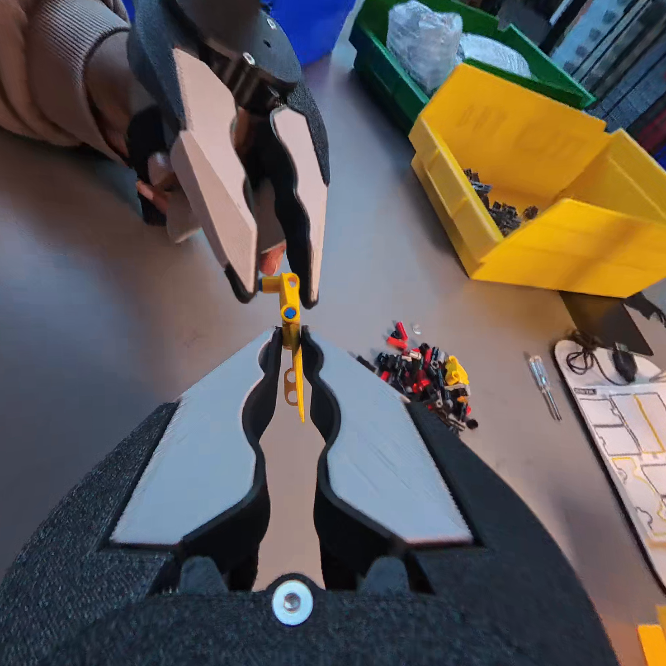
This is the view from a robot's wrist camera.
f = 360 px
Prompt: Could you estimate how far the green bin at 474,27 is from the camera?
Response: Approximately 645 mm.

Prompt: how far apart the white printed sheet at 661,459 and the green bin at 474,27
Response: Looks like 664 mm.

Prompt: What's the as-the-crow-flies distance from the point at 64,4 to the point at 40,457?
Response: About 247 mm.

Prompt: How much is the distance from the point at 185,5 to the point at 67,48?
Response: About 104 mm apart.

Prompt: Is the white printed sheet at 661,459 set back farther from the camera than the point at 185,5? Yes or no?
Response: yes

